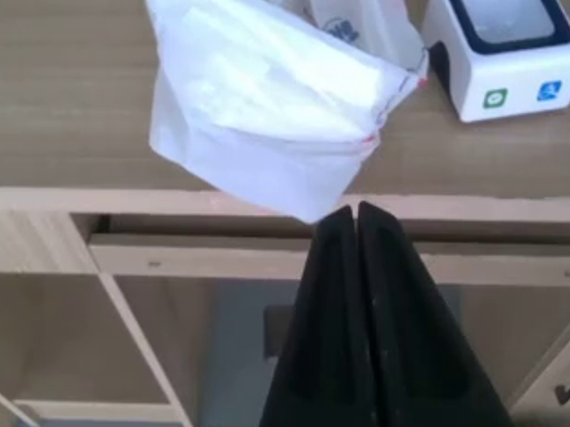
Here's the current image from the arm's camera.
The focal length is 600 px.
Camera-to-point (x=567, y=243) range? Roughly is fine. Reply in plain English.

The depth is 56 centimeters.

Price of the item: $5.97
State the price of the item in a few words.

$5.97

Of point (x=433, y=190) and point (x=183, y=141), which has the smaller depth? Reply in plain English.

Point (x=183, y=141) is in front.

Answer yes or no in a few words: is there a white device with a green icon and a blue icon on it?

Yes, there is.

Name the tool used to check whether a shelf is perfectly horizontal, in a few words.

A spirit level

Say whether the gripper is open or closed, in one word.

Closed

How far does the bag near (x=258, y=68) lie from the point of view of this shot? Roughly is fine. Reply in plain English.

Close to 36 centimeters.

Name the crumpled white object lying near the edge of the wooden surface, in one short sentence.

It is a white plastic bag.

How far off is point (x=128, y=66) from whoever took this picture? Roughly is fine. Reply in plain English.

Somewhere near 54 centimeters.

